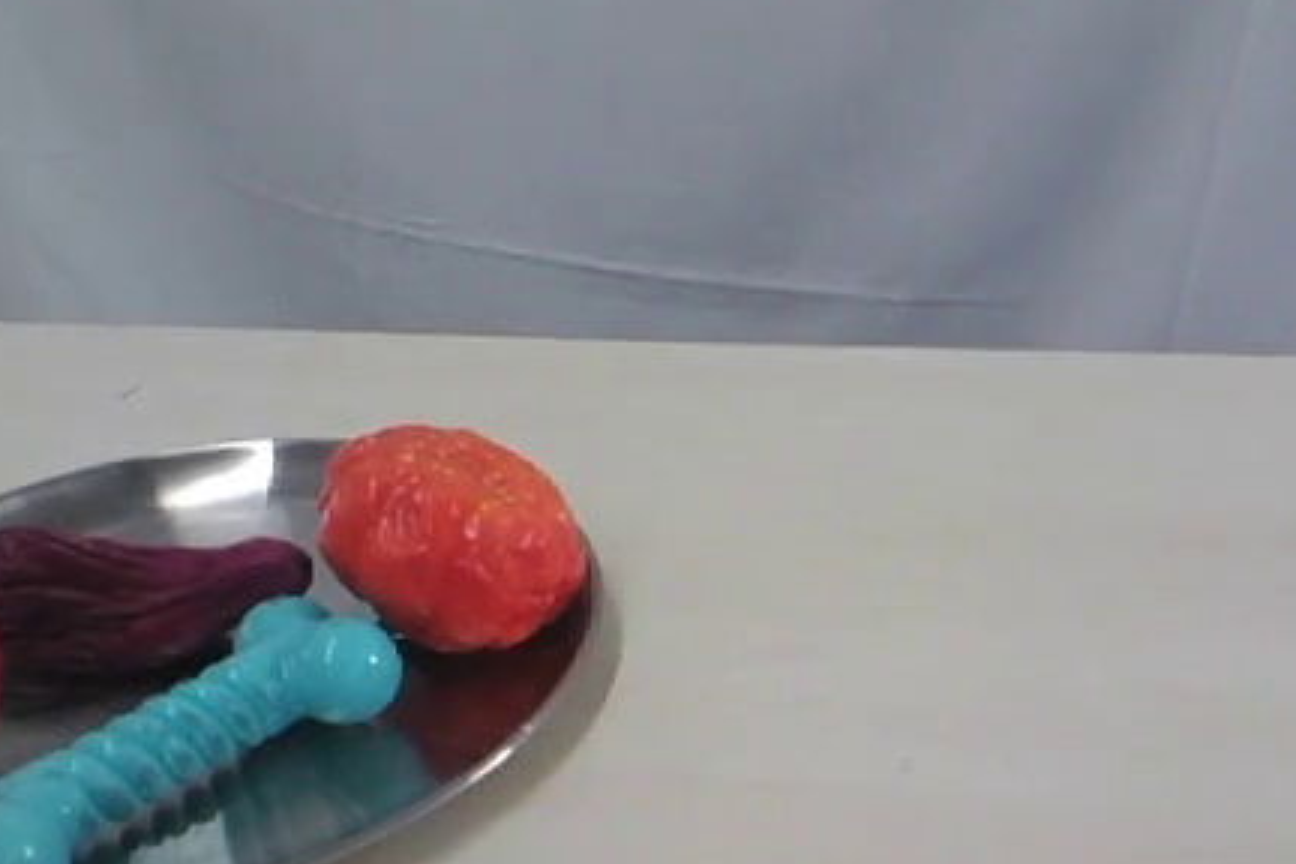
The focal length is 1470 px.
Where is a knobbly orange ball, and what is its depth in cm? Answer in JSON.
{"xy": [448, 535], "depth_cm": 46.3}
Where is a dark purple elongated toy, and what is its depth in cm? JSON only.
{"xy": [121, 583], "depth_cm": 46.1}
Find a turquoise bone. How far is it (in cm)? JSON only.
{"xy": [142, 754], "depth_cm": 40.7}
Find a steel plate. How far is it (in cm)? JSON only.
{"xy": [481, 736], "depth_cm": 43.8}
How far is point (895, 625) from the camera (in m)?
0.50
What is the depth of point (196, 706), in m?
0.42
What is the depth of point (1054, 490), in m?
0.58
